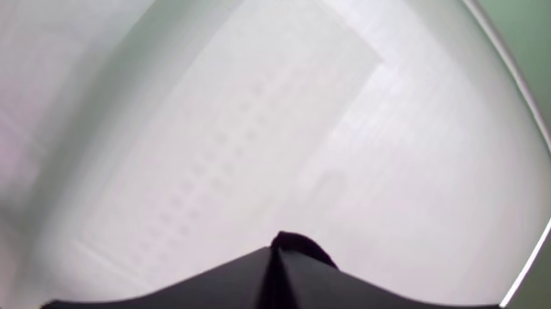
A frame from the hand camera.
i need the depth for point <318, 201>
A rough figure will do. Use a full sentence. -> From the lens, point <318, 201> is about 69 cm away.
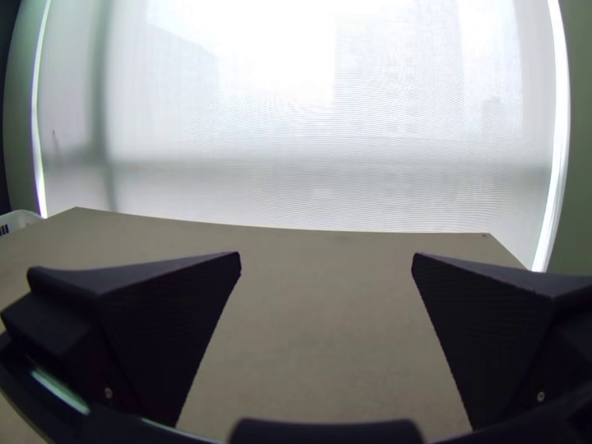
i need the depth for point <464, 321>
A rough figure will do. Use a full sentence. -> From the lens, point <464, 321> is about 7 cm away.
